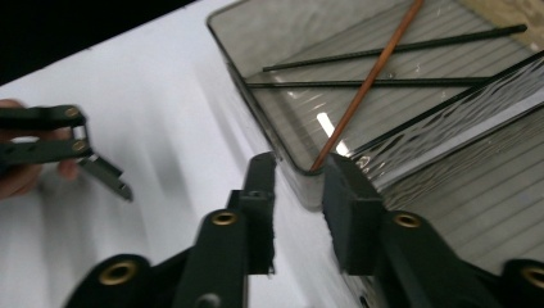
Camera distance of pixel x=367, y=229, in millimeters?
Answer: 73 mm
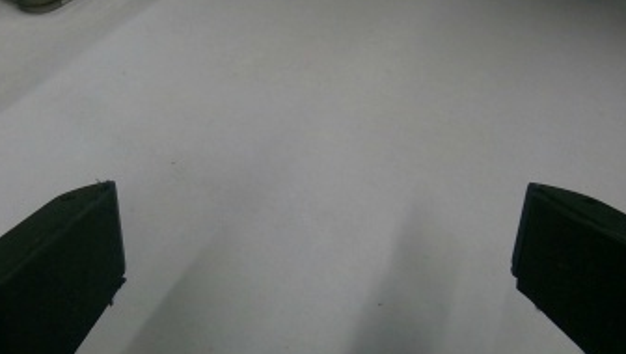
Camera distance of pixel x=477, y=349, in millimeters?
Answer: 119 mm
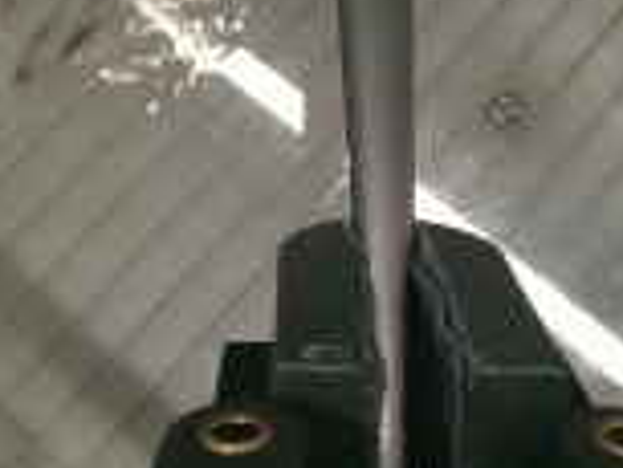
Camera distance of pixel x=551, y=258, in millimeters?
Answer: 180 mm
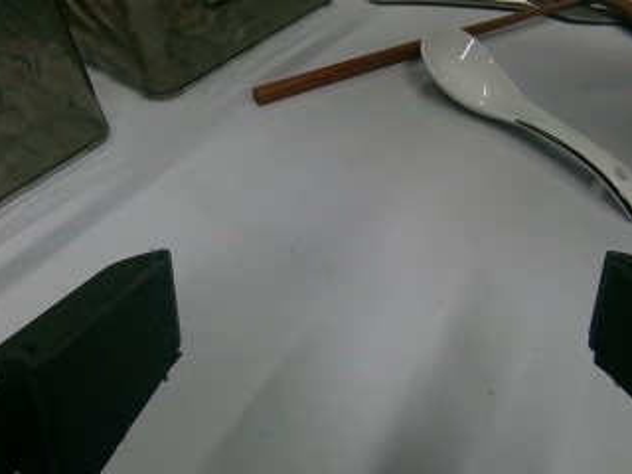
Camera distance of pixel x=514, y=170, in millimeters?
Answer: 189 mm
